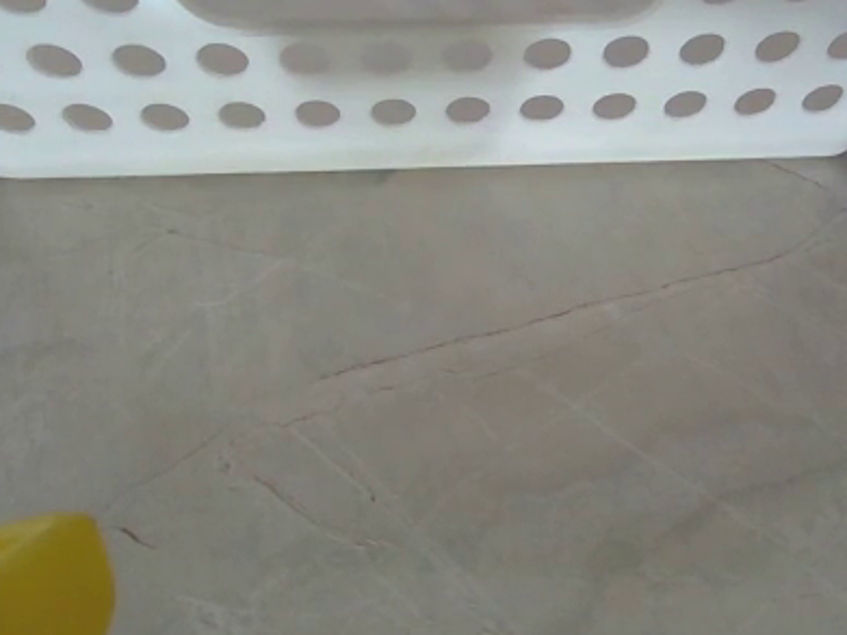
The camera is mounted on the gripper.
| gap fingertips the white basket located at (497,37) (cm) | 9 |
